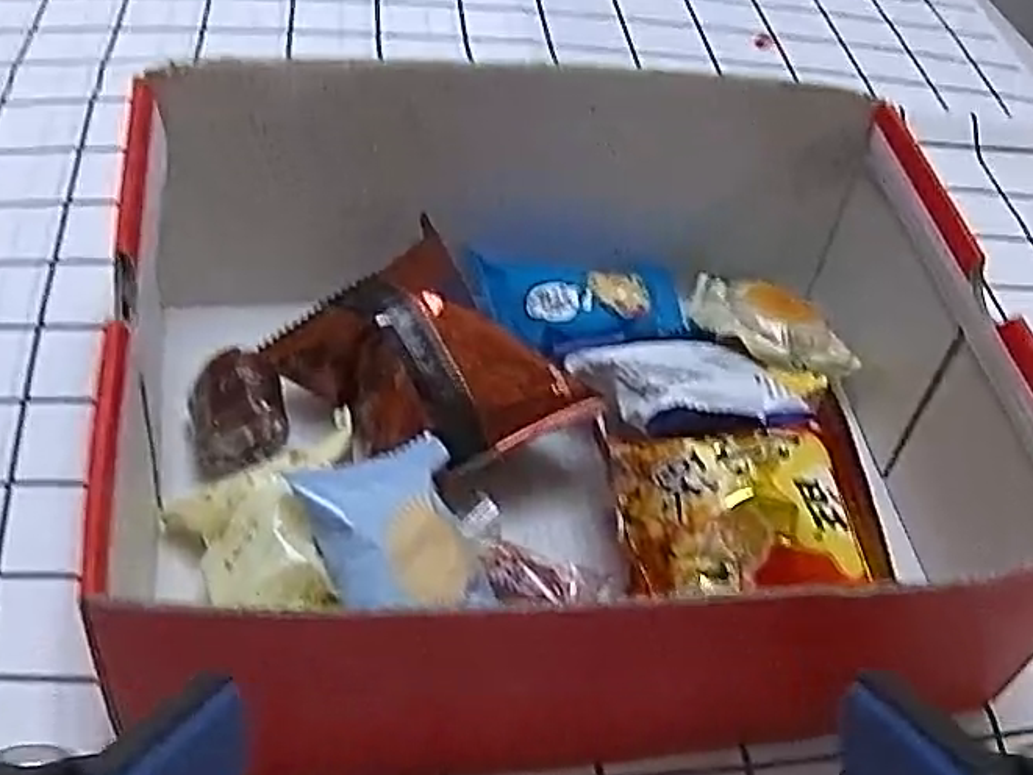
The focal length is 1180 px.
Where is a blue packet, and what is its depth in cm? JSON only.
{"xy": [397, 552], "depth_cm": 33.0}
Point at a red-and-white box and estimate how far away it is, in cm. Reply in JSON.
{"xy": [275, 185], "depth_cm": 40.8}
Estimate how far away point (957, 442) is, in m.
0.387
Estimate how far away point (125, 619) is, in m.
0.236
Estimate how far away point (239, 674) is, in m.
0.259
